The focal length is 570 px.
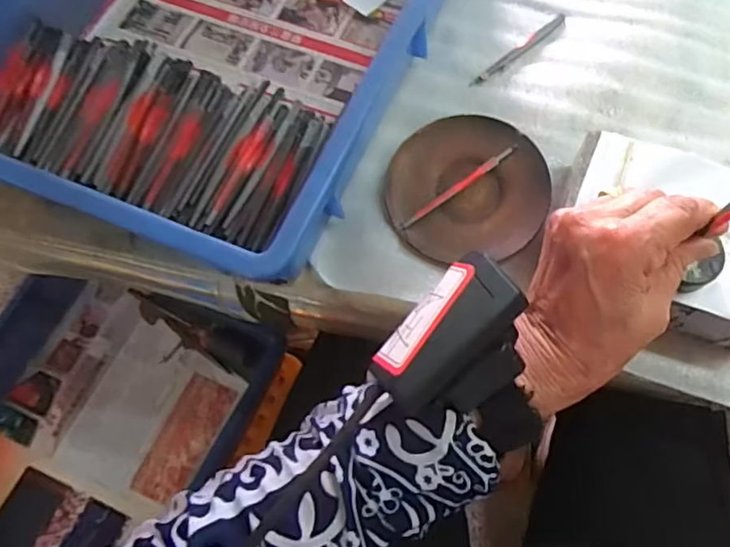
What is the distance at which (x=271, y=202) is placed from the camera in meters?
0.393

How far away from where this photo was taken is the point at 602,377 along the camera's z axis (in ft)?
0.811

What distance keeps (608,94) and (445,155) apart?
0.458 feet

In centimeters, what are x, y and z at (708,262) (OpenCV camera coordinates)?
(19.0, -0.5, 28.7)

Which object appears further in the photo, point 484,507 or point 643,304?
point 484,507

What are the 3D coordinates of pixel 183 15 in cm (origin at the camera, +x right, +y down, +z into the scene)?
(-14.6, -21.5, 47.9)

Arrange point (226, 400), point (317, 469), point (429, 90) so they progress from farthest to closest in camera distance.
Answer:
point (226, 400), point (429, 90), point (317, 469)

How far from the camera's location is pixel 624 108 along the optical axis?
399 millimetres

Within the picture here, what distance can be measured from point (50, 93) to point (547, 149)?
0.352 meters

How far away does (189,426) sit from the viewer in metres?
0.670

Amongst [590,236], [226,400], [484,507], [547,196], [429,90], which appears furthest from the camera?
[484,507]

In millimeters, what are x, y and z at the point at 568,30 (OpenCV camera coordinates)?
(168, -202, 427)

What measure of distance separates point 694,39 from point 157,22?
17.33 inches

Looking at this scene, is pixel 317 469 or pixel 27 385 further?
pixel 27 385

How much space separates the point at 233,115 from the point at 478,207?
0.595ft

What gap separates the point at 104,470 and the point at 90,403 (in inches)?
2.79

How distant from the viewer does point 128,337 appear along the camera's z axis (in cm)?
70.6

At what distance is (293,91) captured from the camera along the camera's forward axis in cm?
44.3

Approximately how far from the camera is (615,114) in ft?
1.310

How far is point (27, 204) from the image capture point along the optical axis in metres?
0.430

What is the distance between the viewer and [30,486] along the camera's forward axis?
0.684m

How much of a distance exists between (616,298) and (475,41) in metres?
0.291

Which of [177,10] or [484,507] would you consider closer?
[177,10]
